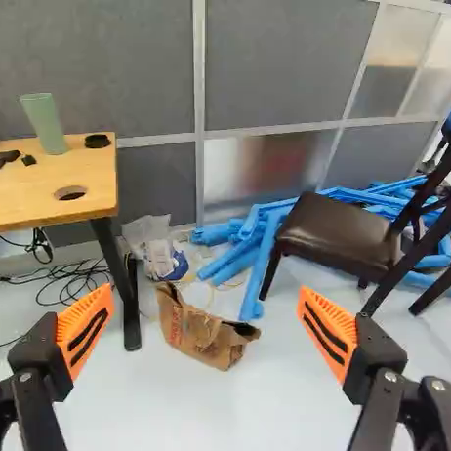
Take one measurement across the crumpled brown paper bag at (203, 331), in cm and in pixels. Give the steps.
Actual span ≈ 36.4 cm
Endpoints: (159, 308), (243, 353)
Apparent span = sqrt((243 - 159)^2 + (353 - 308)^2) = 95 px
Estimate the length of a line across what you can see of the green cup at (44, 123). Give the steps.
Actual span ≈ 8.2 cm
Endpoints: (33, 127), (59, 118)
Apparent span = sqrt((59 - 33)^2 + (127 - 118)^2) = 28 px
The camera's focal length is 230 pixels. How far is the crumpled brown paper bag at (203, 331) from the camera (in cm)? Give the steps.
Depth = focal length * actual span / apparent span = 230 * 36.4 / 95 = 88.1 cm
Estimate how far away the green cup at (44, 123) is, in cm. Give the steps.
Depth = focal length * actual span / apparent span = 230 * 8.2 / 28 = 67.4 cm
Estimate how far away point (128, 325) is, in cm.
101.3
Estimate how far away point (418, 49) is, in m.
1.136
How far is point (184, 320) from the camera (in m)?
0.844
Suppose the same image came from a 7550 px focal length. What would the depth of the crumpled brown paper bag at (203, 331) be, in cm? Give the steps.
Depth = focal length * actual span / apparent span = 7550 * 36.4 / 95 = 2892.8 cm
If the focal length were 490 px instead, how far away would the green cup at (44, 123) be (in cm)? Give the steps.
Depth = focal length * actual span / apparent span = 490 * 8.2 / 28 = 143.5 cm
